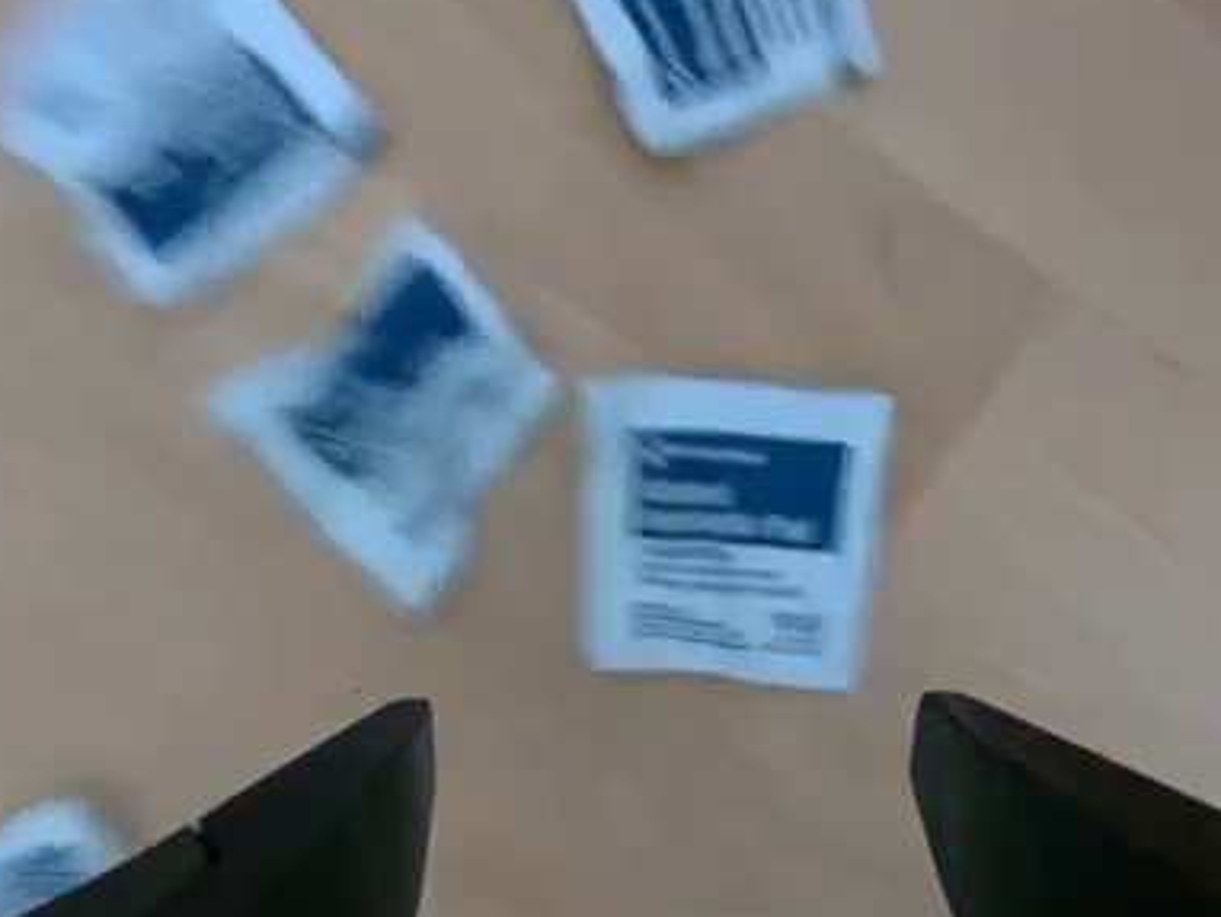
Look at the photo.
The width of the small white packet seen at column 733, row 493 is 0.049 m.
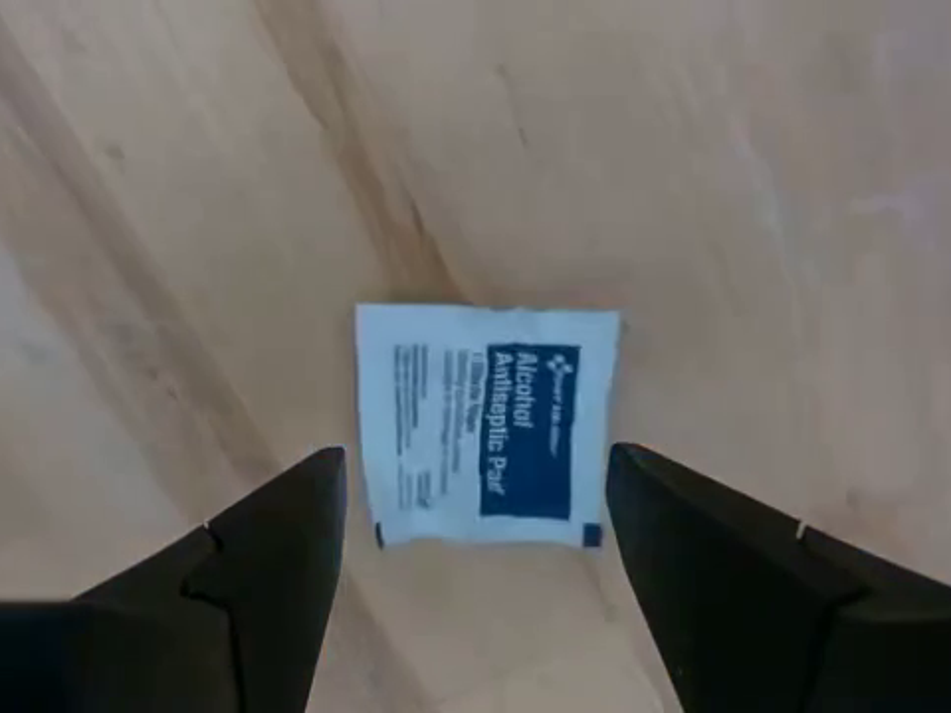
The width of the antiseptic pad packet is 0.047 m.
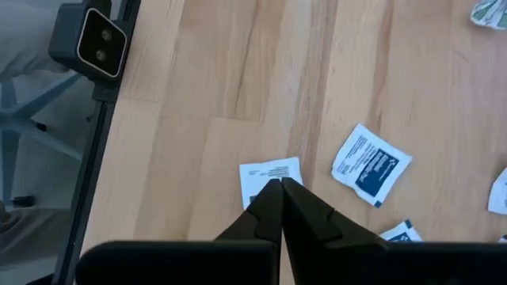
The width of the white packet seen at column 370, row 163 is 0.047 m.
